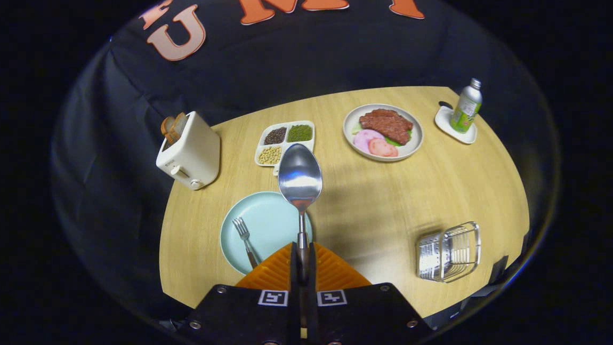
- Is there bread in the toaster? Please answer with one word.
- Yes
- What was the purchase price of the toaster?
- The photo does not show what the toaster cost, so its price cannot be determined.
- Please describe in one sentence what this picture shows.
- A gripper holds a metal spoon above a light wooden table set with a toaster, a divided dish of foods, a plate of food, a pale blue plate with a fork, a bottle and a wire basket, in front of a dark cloth backdrop.
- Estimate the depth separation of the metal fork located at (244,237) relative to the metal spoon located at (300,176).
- approx. 18.9cm
